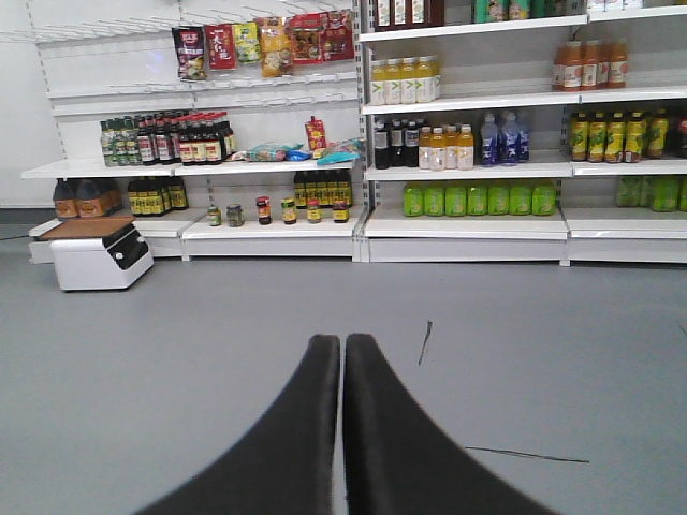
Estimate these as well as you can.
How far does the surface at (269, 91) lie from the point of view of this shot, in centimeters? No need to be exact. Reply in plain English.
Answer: In camera coordinates, the surface at (269, 91) has a depth of 273 cm.
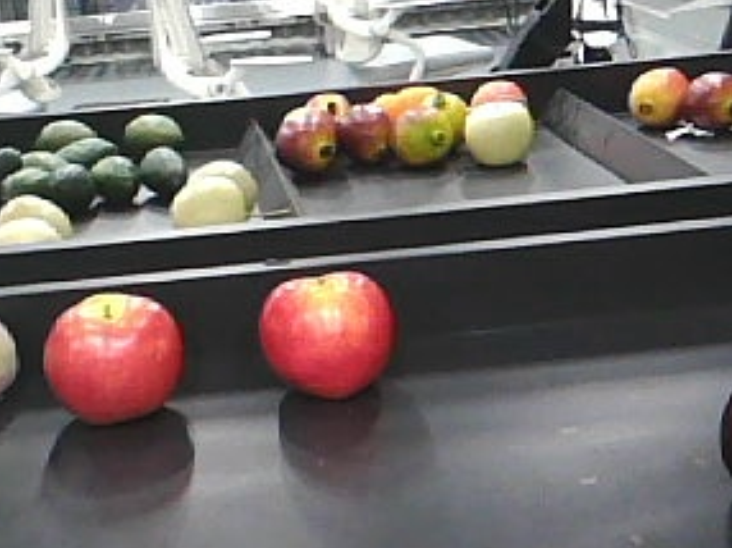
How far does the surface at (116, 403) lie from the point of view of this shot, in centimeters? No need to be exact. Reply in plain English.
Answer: In camera coordinates, the surface at (116, 403) has a depth of 87 cm.
